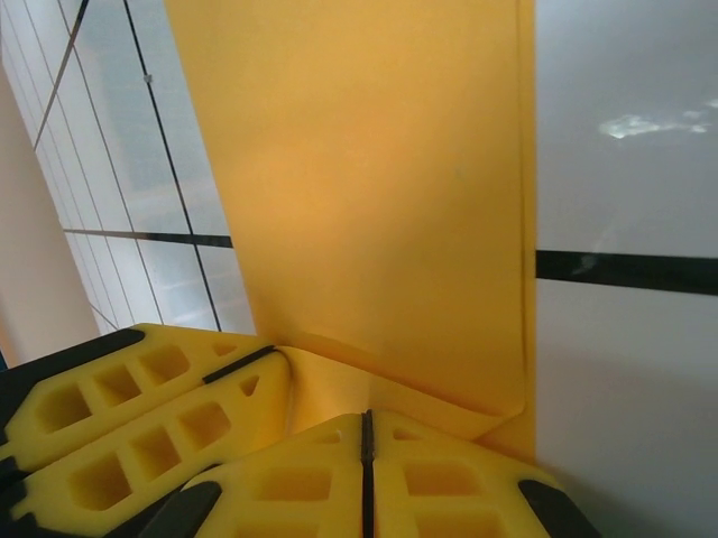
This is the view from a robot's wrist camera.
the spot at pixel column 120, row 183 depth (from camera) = 9.1 in.
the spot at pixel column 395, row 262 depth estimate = 3.2 in.
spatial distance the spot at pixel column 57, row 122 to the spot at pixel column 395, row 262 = 14.2 in.
